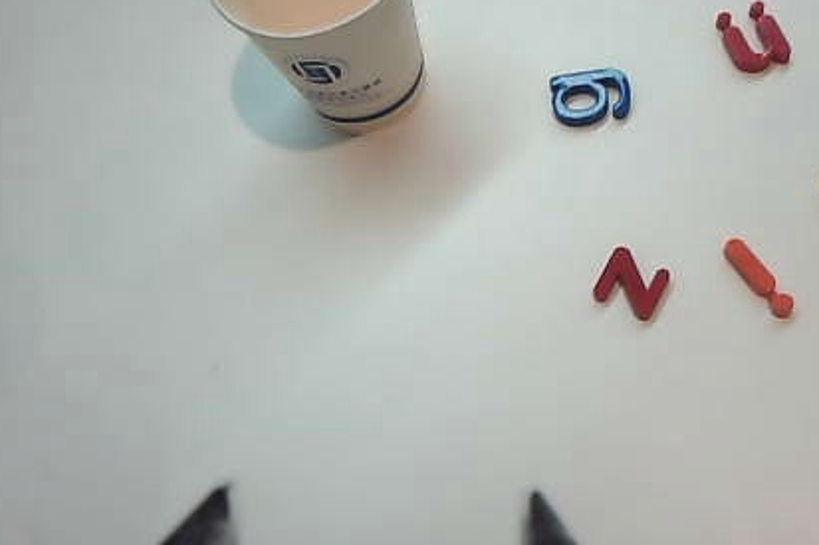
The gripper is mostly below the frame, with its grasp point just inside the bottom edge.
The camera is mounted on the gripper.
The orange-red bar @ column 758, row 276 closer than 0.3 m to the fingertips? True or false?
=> True.
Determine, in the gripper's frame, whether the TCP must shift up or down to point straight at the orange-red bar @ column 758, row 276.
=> Down.
